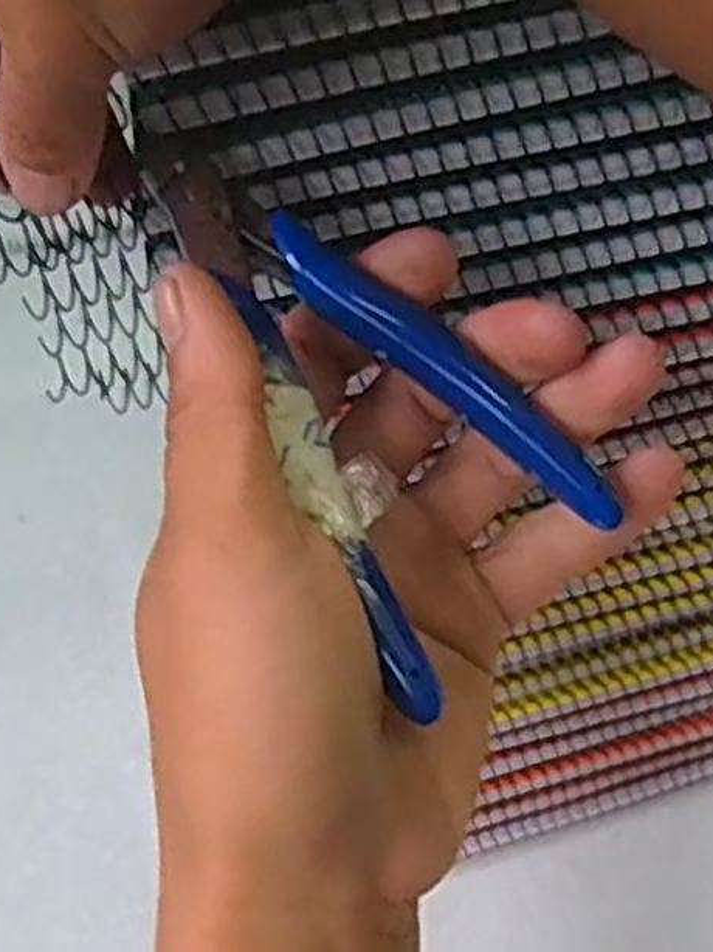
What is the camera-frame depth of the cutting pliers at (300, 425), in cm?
21.3
